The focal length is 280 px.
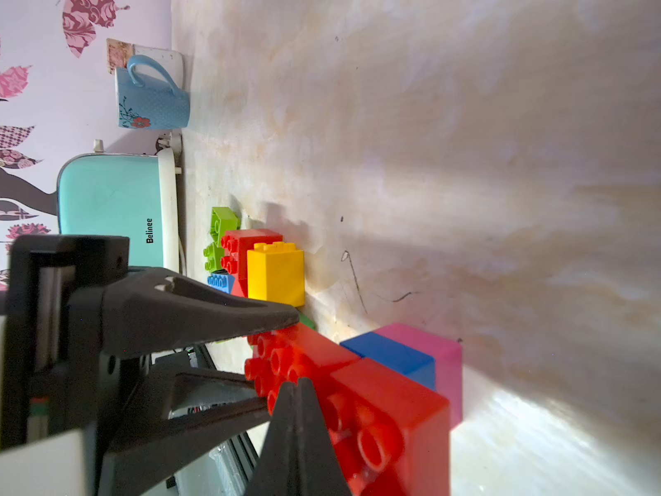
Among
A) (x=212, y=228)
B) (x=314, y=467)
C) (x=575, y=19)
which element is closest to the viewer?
(x=314, y=467)

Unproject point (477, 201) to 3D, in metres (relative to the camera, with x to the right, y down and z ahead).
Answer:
(0.055, -0.017, 0.113)

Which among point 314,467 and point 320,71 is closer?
point 314,467

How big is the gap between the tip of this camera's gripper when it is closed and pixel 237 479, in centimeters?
33.3

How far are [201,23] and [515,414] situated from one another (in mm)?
491

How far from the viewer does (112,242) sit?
108mm

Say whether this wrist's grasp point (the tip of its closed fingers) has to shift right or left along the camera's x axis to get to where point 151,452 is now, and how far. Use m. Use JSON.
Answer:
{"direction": "left", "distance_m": 0.054}

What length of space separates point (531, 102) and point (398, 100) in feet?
0.18

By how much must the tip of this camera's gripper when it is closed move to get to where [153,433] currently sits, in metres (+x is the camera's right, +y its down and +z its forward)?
(-0.057, 0.019, 0.005)

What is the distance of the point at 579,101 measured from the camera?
89mm

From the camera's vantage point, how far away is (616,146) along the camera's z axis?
0.09m

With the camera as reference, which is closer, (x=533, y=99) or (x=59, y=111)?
(x=533, y=99)

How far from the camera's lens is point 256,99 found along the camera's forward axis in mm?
246

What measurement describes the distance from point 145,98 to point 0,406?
1.435ft

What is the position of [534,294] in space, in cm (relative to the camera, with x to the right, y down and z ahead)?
(6.7, 1.4, 10.2)

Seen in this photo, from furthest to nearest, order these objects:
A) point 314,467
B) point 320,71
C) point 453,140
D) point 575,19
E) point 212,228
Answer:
point 212,228, point 320,71, point 453,140, point 575,19, point 314,467

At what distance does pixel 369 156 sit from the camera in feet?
0.49

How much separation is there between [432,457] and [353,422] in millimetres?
21

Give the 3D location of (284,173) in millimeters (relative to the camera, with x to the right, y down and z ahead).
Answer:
(-39, -56, 218)

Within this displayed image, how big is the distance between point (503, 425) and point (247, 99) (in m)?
0.29

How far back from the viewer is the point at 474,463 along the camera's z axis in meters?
0.12

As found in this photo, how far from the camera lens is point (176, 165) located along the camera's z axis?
0.51m

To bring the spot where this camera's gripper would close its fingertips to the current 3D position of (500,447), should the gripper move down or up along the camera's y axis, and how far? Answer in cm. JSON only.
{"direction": "down", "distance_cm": 2.1}

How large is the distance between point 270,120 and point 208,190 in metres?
0.20

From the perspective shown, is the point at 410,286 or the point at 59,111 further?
the point at 59,111

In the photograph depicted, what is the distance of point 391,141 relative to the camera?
13.9 cm

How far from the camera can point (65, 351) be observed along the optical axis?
0.09m
